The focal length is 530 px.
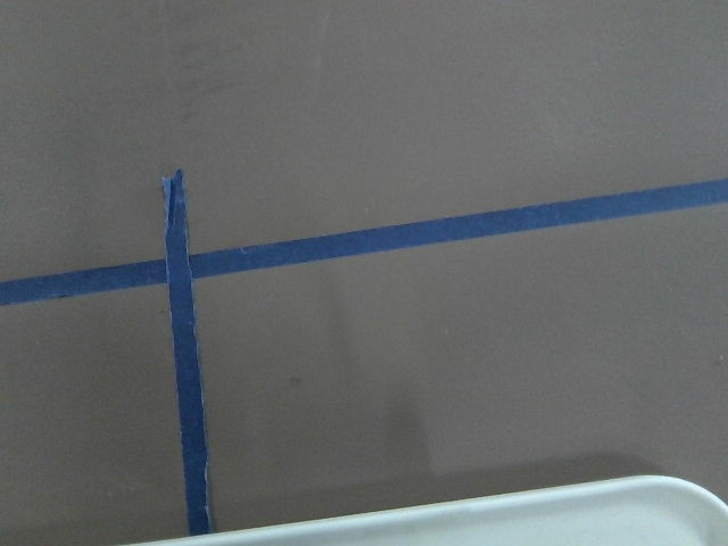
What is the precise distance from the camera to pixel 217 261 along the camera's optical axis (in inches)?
8.42

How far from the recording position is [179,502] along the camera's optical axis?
199mm

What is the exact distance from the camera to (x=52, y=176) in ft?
0.723

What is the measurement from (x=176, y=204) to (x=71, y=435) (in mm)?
99

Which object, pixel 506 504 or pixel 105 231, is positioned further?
pixel 105 231

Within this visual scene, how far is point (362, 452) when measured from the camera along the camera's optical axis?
20.1 cm

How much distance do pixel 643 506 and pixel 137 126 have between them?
249mm

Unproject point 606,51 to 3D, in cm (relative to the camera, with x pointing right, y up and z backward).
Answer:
(10.4, 9.7, -22.7)

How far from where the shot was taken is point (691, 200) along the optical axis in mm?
216

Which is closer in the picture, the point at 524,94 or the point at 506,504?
the point at 506,504

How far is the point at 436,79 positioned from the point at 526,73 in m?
0.039

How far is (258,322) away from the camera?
21.0 cm

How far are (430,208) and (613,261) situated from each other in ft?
0.250

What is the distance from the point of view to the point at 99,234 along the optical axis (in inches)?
8.51

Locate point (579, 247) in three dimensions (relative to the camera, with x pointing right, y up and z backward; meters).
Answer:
(0.087, 0.012, -0.213)

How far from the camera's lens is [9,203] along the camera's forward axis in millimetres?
219

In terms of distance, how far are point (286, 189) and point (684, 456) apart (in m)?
0.186

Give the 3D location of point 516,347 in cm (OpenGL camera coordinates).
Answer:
(6.0, -2.8, -20.7)

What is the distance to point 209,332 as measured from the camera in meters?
0.209

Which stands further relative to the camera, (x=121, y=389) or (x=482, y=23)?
(x=482, y=23)

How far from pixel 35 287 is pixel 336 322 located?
12.2 centimetres
